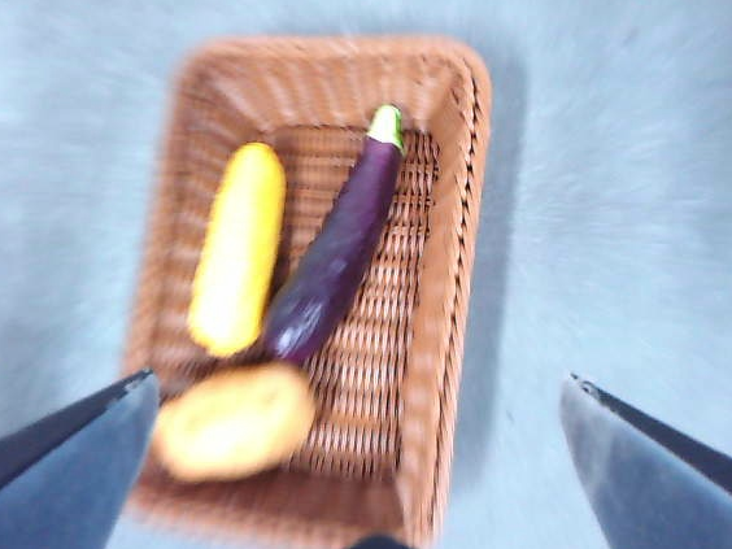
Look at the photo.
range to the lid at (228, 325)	Can't see any lid
measured distance the basket at (454, 223) to pixel (70, 458)	25.4 cm
pixel of the corn	(238, 266)
pixel (697, 29) distance from lens	37.0 cm
lens-to-pixel (53, 352) distance	42.0 cm
